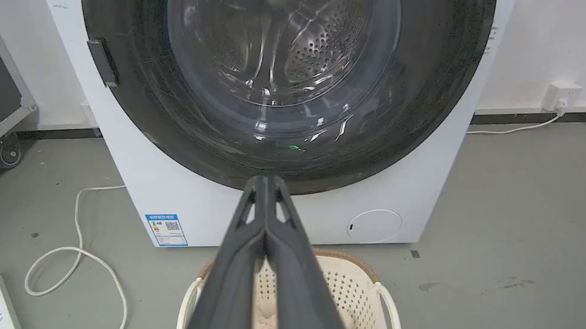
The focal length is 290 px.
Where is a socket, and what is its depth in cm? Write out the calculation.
Pixel: (561, 95)
Edges: (554, 111), (568, 81)
Size in pixels = sqrt((568 - 554)^2 + (111 - 81)^2) = 33 px
True size ≈ 10.4 cm
Depth = focal length * true size / size in pixels = 290 * 10.4 / 33 = 91.4 cm
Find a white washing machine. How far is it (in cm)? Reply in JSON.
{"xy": [295, 69], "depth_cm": 45.5}
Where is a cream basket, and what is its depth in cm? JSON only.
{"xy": [360, 292], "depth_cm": 49.3}
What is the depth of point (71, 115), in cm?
108.0
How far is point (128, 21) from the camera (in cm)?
36.3
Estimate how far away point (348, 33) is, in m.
0.417
